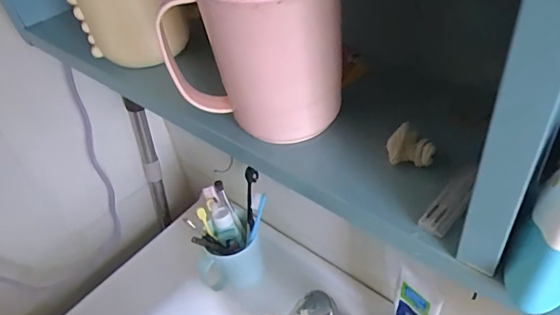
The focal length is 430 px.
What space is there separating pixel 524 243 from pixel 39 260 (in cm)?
76.7

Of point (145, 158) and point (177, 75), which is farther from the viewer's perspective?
point (145, 158)

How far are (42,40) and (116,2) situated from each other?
5.61 inches

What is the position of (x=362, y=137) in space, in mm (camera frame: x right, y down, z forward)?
(54, -13, 278)

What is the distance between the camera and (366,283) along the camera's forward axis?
0.621m

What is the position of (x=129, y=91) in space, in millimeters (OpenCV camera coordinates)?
(-122, -54, 363)

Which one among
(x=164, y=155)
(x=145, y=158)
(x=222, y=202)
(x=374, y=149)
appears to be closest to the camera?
(x=374, y=149)

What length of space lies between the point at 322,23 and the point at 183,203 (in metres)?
0.720

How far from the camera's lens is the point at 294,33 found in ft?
0.723

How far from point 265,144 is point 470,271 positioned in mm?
141

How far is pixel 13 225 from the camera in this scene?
0.721 meters

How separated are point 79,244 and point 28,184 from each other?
0.132 metres

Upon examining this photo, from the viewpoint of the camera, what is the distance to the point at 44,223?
742 mm

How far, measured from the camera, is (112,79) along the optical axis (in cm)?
36.8

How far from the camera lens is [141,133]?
2.328 ft

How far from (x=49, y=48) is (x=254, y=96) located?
0.268 metres

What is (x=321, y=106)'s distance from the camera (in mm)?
262

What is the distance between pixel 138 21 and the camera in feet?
1.159

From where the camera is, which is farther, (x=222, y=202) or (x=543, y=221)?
(x=222, y=202)

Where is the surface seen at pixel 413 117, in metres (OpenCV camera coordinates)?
(0.086, -0.026, 0.269)

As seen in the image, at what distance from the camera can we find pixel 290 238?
67.6 cm

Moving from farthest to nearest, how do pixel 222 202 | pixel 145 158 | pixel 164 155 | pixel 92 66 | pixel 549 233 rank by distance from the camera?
pixel 164 155 > pixel 145 158 > pixel 222 202 > pixel 92 66 > pixel 549 233

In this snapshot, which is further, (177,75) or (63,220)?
(63,220)
